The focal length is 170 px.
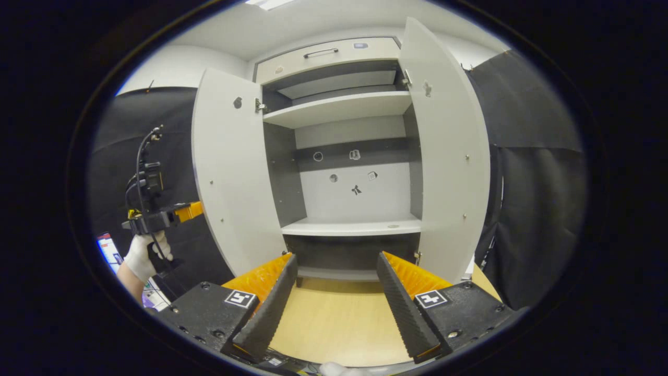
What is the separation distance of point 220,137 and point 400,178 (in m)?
0.676

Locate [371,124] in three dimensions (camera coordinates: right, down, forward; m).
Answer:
(0.149, -0.326, 0.650)

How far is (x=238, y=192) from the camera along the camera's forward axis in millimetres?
390

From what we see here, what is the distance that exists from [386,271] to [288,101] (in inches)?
30.47

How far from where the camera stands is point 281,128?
1.947 feet

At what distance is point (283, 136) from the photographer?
2.019 feet

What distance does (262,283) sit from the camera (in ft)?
0.300

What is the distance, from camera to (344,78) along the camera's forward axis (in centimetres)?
49.3

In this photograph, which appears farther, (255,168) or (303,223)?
(303,223)

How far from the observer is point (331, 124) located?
0.684m

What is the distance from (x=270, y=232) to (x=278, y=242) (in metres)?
0.066

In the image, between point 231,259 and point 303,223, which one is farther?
point 303,223

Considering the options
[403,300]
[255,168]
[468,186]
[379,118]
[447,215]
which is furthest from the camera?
[379,118]

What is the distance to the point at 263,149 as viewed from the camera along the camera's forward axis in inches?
19.18

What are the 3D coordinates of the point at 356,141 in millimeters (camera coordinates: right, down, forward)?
(86, -249, 688)

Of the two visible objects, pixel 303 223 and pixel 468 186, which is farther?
pixel 303 223

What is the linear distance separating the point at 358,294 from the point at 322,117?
818 mm

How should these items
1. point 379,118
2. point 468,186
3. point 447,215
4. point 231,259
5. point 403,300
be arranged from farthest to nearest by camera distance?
point 379,118 > point 231,259 > point 447,215 > point 468,186 > point 403,300

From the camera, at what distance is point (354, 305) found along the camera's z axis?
0.537 m

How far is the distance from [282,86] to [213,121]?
0.341 metres

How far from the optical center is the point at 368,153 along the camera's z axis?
69.1 cm

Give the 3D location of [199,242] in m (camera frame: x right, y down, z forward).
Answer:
(-0.551, 0.227, 0.484)

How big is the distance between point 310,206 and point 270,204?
0.299 meters
